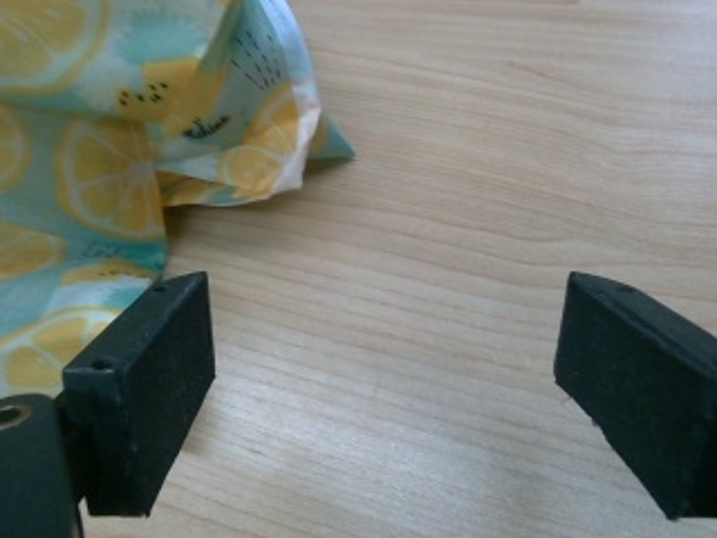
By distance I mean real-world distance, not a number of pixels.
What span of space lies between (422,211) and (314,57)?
0.364 ft

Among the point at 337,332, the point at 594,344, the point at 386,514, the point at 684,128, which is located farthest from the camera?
the point at 684,128

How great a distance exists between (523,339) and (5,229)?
0.160 m

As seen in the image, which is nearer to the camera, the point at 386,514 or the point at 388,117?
the point at 386,514

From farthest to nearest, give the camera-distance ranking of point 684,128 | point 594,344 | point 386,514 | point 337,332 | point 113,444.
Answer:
point 684,128, point 337,332, point 386,514, point 594,344, point 113,444

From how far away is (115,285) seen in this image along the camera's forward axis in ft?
0.453

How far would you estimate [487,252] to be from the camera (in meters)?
0.165

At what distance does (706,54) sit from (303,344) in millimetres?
210

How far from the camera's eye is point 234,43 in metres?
0.138

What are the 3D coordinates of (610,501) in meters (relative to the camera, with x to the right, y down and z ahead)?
(0.062, 0.057, 0.121)

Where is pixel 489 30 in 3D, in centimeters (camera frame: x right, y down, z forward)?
(6.3, -11.5, 23.6)

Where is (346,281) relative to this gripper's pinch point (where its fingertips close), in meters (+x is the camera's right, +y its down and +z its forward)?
(-0.010, -0.002, 0.050)

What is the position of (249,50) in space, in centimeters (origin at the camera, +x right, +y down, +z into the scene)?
(-3.2, -6.4, 14.1)

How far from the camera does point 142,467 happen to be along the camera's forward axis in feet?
0.216

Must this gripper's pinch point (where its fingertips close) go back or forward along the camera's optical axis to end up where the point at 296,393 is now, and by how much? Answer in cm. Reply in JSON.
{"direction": "forward", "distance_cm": 3.0}

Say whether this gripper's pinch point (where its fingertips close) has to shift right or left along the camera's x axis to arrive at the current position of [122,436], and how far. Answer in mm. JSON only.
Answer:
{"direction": "left", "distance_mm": 37}

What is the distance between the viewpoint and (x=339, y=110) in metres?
0.212

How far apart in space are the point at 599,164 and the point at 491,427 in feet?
0.356

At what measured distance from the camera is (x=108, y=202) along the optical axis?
15.0 centimetres

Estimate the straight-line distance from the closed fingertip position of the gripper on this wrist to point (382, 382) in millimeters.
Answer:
40

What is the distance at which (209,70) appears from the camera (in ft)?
0.444

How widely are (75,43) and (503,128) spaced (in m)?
0.151

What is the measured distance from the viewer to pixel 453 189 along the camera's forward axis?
0.181m

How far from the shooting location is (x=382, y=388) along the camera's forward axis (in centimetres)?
14.2

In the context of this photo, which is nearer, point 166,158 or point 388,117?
point 166,158

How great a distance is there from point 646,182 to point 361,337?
0.382 feet

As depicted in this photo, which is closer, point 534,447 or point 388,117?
point 534,447
